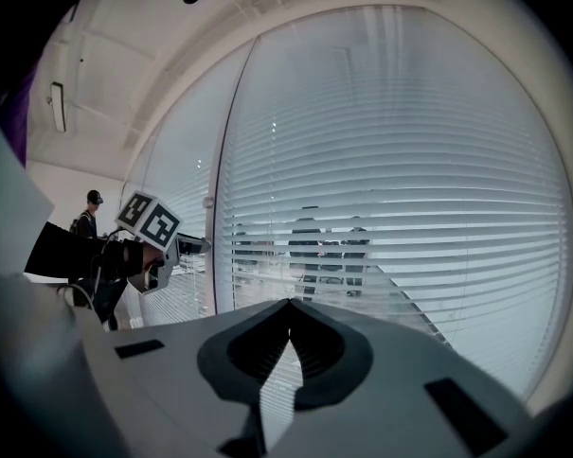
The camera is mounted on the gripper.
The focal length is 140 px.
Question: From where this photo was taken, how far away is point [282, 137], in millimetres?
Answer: It's about 302 millimetres away.

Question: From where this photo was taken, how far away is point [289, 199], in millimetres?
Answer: It's about 284 millimetres away.

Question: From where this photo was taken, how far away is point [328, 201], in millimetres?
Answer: It's about 249 millimetres away.

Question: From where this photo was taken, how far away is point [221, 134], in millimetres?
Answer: It's about 383 millimetres away.

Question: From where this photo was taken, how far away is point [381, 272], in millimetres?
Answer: It's about 202 millimetres away.

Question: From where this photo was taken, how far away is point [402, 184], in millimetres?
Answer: It's about 192 millimetres away.

